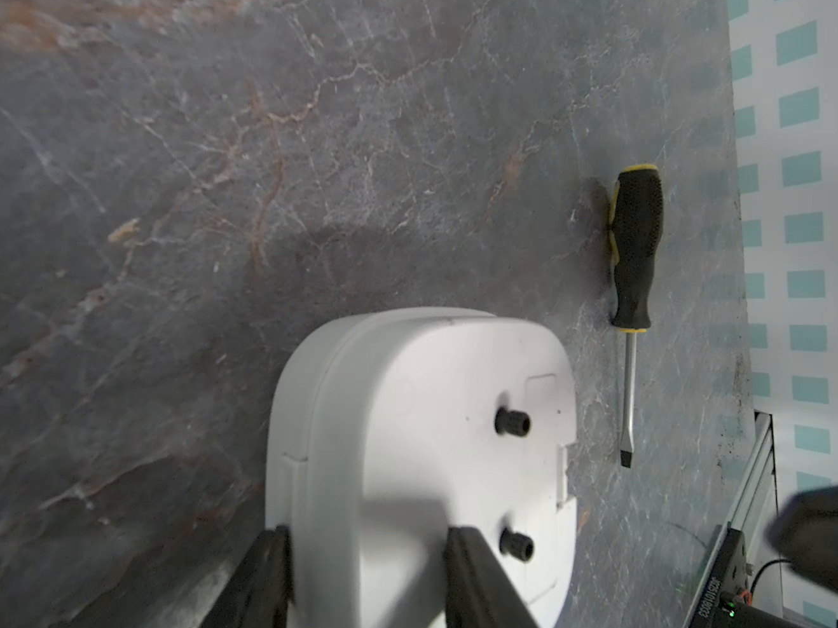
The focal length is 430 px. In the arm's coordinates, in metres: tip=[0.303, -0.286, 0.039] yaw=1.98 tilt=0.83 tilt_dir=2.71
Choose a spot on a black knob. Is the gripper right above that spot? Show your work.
Black knob: pixel (510, 418)
Spot straight below the gripper: (361, 557)
Error right in the picture ≈ 0.033 m
Error up in the picture ≈ 0.027 m
Picture right, in the arm's axes = (cos(yaw), sin(yaw)) = (cos(1.98), sin(1.98)) = (-0.398, 0.917)
Picture up, in the arm's axes = (-sin(yaw), cos(yaw)) = (-0.917, -0.398)
Move = error right · picture right + error up · picture up = 0.033 · (-0.398, 0.917) + 0.027 · (-0.917, -0.398) = (-0.038, 0.020) m
Goal = tip + move = (0.303, -0.286) + (-0.038, 0.020) = (0.265, -0.266) m
Length of the move = √((-0.038)² + 0.020²) = 0.043 m
Lined up (within 0.02 m)? 0.043 ≥ 0.02, so no
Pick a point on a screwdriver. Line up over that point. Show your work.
Screwdriver: pixel (637, 201)
Spot straight below the gripper: (361, 557)
Error right in the picture ≈ 0.184 m
Error up in the picture ≈ 0.111 m
Picture right, in the arm's axes = (cos(yaw), sin(yaw)) = (cos(1.98), sin(1.98)) = (-0.398, 0.917)
Picture up, in the arm's axes = (-sin(yaw), cos(yaw)) = (-0.917, -0.398)
Move = error right · picture right + error up · picture up = 0.184 · (-0.398, 0.917) + 0.111 · (-0.917, -0.398) = (-0.175, 0.125) m
Goal = tip + move = (0.303, -0.286) + (-0.175, 0.125) = (0.128, -0.161) m
Length of the move = √((-0.175)² + 0.125²) = 0.215 m
Lined up already (within 0.02 m)? 0.215 ≥ 0.02, so no
